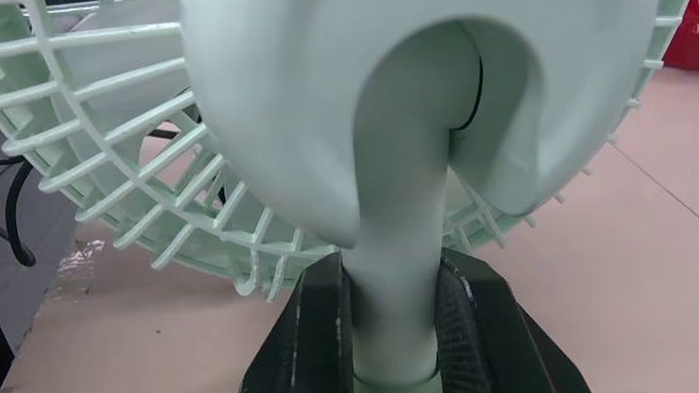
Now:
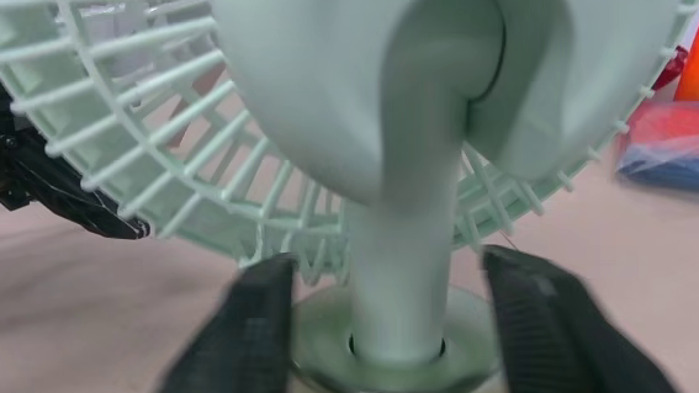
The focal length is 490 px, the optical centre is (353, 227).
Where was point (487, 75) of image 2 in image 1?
moved
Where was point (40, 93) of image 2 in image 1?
moved
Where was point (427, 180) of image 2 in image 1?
moved
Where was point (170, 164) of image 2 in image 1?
moved
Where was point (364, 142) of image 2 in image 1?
moved
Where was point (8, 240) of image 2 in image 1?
hidden
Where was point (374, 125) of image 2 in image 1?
moved
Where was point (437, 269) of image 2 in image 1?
moved
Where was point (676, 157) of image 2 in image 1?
out of view
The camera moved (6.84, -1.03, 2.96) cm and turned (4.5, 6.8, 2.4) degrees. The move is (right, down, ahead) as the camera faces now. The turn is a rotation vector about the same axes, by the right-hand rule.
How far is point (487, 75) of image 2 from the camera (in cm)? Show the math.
Match in image 1: it moved, so can't triangulate
Depth ≈ 6.5 cm
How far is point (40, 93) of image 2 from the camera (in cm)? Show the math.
Match in image 1: it moved, so can't triangulate
Depth ≈ 8.2 cm
